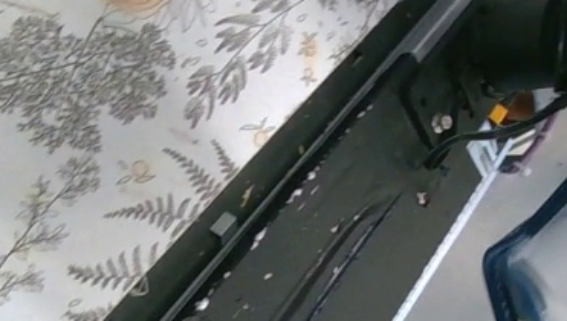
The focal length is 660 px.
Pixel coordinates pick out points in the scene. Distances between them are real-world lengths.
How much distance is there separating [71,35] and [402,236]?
237mm

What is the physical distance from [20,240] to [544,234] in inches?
8.63

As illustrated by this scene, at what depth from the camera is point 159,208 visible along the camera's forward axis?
0.327m

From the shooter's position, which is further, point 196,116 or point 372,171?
point 372,171

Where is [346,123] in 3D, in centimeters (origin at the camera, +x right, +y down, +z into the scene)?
(4.0, -2.2, 41.2)

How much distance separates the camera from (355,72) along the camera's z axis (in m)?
0.421

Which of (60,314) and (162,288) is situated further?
(162,288)

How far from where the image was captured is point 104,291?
1.007 ft

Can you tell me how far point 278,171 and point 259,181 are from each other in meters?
0.016

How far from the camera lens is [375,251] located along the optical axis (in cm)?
41.8

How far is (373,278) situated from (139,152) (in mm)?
175

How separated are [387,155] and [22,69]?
0.740 feet

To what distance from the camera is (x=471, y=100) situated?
0.472 metres

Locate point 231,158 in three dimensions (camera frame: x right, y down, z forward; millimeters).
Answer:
(-26, 0, 355)

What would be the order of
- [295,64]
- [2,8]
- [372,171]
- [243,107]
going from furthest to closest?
1. [372,171]
2. [295,64]
3. [243,107]
4. [2,8]

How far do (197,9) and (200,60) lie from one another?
2.5 centimetres

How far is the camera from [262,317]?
1.189 feet

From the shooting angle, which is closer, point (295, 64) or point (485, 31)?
point (295, 64)

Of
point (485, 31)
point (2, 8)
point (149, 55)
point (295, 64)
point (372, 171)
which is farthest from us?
point (485, 31)

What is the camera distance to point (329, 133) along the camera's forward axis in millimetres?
404

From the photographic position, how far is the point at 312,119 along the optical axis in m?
0.396

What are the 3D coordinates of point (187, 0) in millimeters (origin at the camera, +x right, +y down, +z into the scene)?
(-45, -77, 342)

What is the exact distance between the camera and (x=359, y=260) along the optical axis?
409mm
